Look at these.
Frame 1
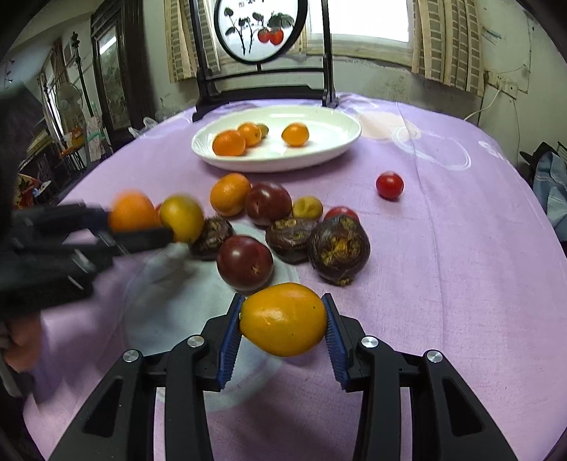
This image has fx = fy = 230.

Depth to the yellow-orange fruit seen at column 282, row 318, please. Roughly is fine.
In camera coordinates, the yellow-orange fruit seen at column 282, row 318 has a depth of 9 cm.
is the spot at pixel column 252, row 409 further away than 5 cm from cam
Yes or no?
yes
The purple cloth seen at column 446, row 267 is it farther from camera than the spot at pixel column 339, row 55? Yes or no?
no
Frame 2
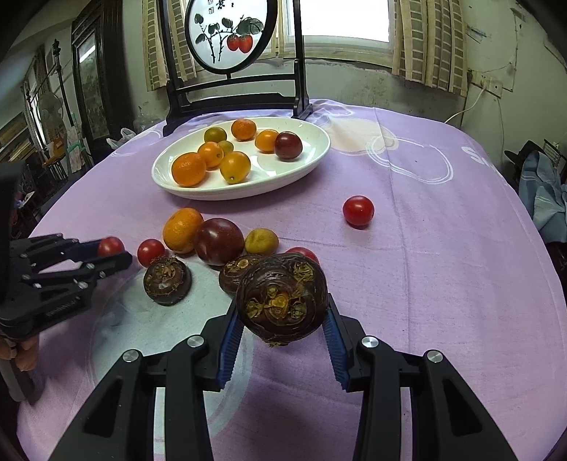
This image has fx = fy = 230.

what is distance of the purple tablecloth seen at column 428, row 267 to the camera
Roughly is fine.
Relative to the camera, the purple tablecloth seen at column 428, row 267 sits at a depth of 17 cm.
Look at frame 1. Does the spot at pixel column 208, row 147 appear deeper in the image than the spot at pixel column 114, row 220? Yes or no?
yes
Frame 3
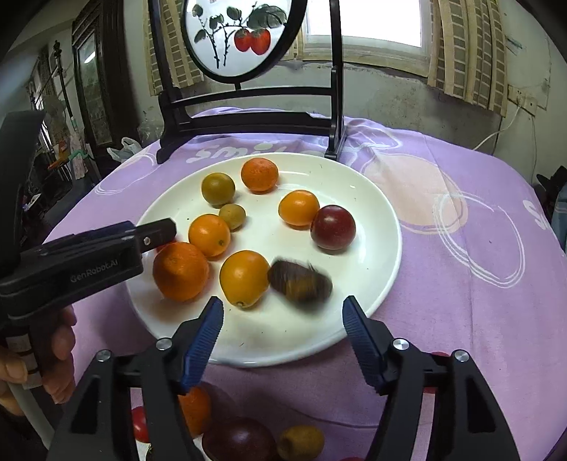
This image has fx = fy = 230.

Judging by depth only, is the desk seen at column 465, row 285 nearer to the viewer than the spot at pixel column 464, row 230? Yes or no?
yes
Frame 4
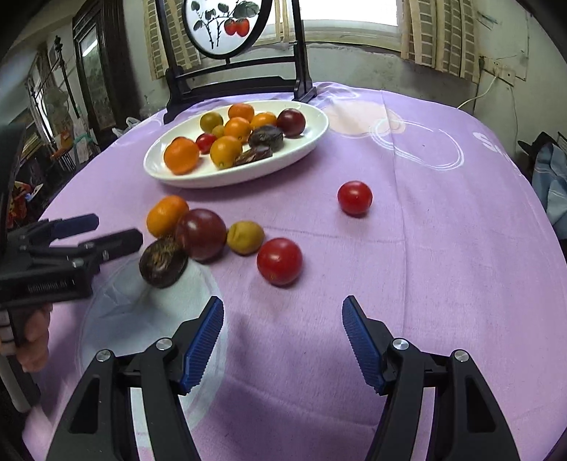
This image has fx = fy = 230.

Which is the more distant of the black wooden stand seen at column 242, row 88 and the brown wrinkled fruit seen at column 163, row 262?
When the black wooden stand seen at column 242, row 88 and the brown wrinkled fruit seen at column 163, row 262 are compared by camera distance, the farther is the black wooden stand.
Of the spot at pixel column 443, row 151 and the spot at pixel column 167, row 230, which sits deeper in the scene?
Of the spot at pixel column 443, row 151 and the spot at pixel column 167, row 230, the camera is farther from the spot at pixel column 443, row 151.
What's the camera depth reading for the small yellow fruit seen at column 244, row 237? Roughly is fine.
The small yellow fruit seen at column 244, row 237 lies at roughly 16 cm from the camera.
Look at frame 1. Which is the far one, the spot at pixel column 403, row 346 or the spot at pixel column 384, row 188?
Comparing the spot at pixel column 384, row 188 and the spot at pixel column 403, row 346, the more distant object is the spot at pixel column 384, row 188.
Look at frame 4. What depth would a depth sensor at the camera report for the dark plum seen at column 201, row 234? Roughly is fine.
Seen from the camera, the dark plum seen at column 201, row 234 lies at a depth of 15 cm.
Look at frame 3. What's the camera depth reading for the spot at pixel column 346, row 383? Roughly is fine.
The spot at pixel column 346, row 383 has a depth from the camera of 12 cm.
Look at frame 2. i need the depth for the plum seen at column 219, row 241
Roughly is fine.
The range from the camera to the plum seen at column 219, row 241 is 17 cm.
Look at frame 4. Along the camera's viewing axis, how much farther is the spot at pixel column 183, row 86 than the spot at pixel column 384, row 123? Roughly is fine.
The spot at pixel column 183, row 86 is more remote from the camera than the spot at pixel column 384, row 123 by 18 cm.
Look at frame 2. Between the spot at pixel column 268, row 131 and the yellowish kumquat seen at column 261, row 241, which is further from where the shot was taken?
Of the yellowish kumquat seen at column 261, row 241 and the spot at pixel column 268, row 131, the more distant from the viewpoint is the spot at pixel column 268, row 131.
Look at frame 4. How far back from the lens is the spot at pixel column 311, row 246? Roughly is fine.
The spot at pixel column 311, row 246 is at a depth of 17 cm.
